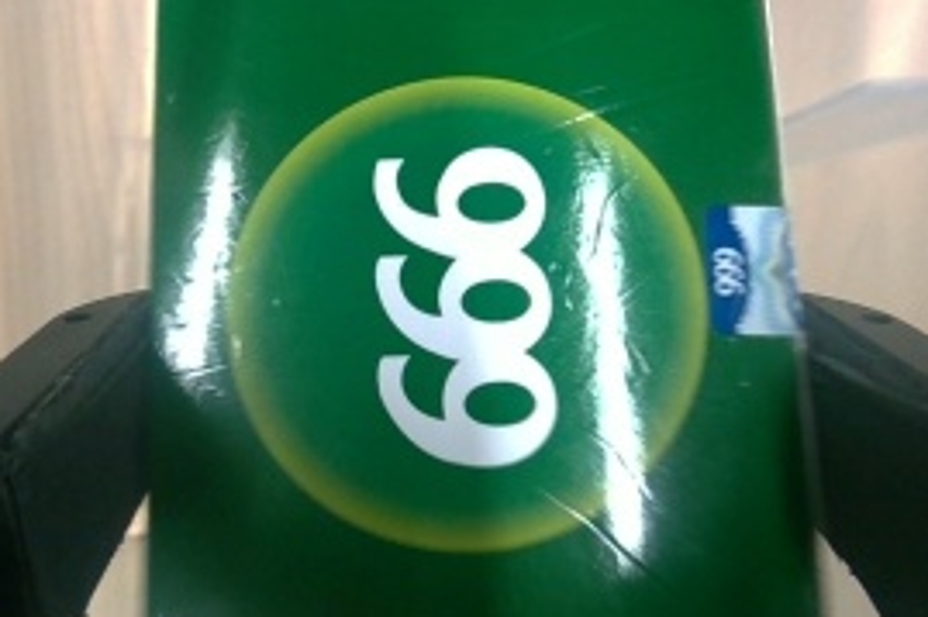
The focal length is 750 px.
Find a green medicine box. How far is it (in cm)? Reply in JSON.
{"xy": [481, 498], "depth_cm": 8.6}
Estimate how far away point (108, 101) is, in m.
0.173
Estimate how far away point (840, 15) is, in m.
0.161
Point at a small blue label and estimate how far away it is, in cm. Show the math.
Location: (746, 236)
Endpoints: (752, 208), (752, 336)
Apparent size = 336 - 208 = 128 px
Physical size ≈ 1.5 cm
Distance = focal length × physical size / apparent size = 750 × 1.5 / 128 = 8.8 cm
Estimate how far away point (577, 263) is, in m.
0.094
